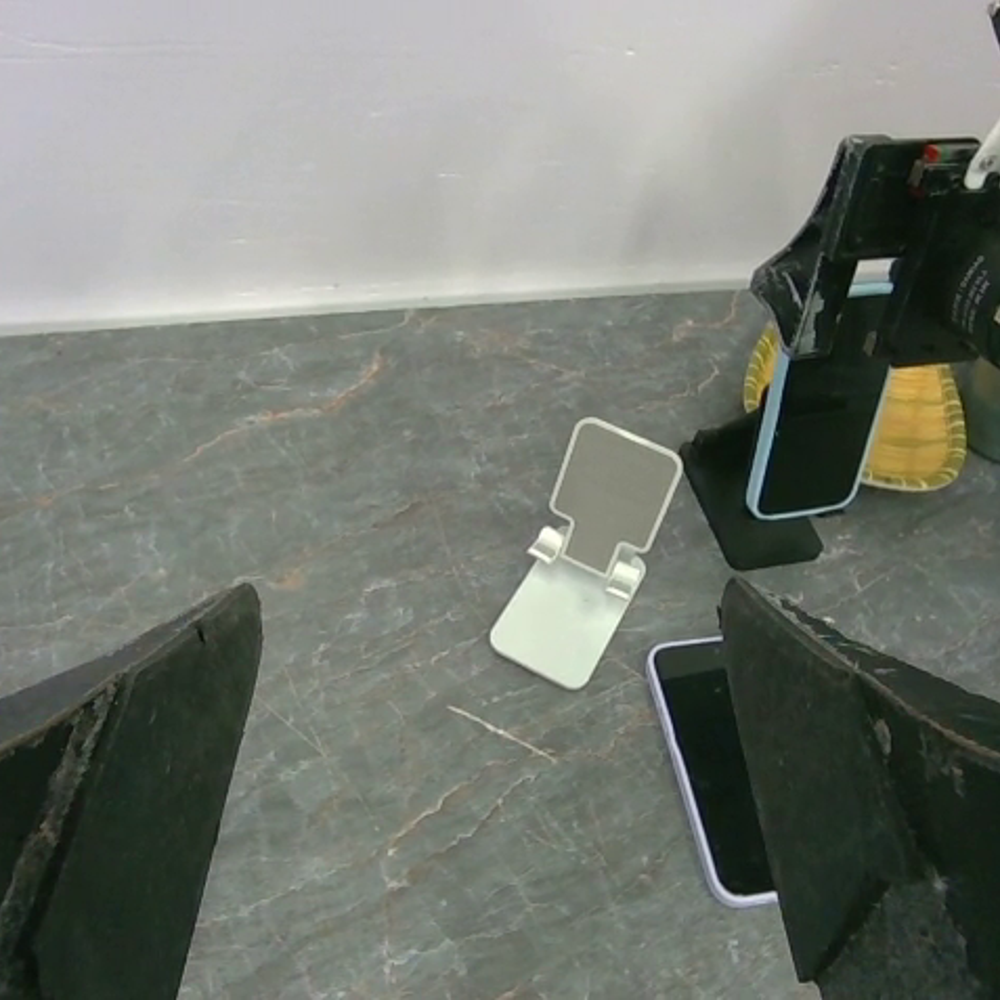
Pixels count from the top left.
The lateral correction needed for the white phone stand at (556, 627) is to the right.
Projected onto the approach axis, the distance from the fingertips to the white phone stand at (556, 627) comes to 18.3cm.
